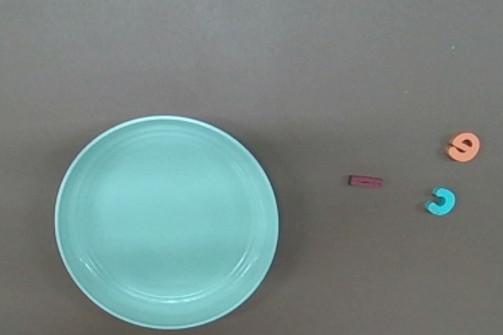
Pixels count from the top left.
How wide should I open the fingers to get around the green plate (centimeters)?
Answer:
19.5
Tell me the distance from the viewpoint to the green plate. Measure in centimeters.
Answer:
48.1
